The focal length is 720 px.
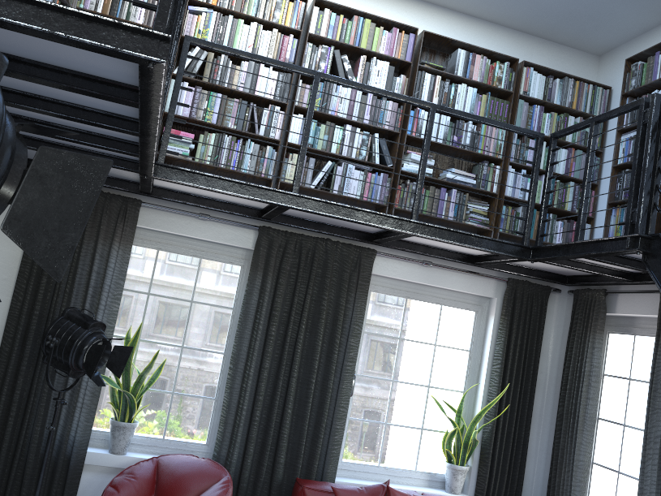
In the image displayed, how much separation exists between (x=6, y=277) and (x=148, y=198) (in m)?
1.09

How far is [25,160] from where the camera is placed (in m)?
1.09

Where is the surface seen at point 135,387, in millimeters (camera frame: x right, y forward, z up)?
(-1357, 5092, -973)

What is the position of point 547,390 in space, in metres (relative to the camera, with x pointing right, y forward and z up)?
(1.82, 6.02, -1.19)

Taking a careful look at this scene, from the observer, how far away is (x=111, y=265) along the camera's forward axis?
513 cm

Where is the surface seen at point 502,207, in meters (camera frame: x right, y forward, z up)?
(1.37, 5.69, 0.32)

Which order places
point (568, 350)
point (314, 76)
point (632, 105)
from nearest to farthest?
1. point (632, 105)
2. point (314, 76)
3. point (568, 350)

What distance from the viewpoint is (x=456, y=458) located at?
5754mm

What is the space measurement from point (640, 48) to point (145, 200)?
163 inches

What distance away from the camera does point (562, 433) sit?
221 inches

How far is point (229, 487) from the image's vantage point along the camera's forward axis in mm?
4670

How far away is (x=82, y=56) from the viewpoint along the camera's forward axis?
101 inches

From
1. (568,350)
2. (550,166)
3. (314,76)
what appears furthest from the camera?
(568,350)

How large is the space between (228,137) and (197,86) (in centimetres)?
42

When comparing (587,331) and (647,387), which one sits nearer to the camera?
(647,387)

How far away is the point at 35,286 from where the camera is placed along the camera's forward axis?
16.3 ft

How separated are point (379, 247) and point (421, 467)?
182 cm

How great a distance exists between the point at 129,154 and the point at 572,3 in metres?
3.68

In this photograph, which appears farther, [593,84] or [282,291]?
[593,84]

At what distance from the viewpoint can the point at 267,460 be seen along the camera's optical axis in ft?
17.3

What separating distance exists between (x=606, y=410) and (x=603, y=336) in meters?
0.60

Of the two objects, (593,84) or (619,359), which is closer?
(619,359)

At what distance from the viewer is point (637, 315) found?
5250 mm
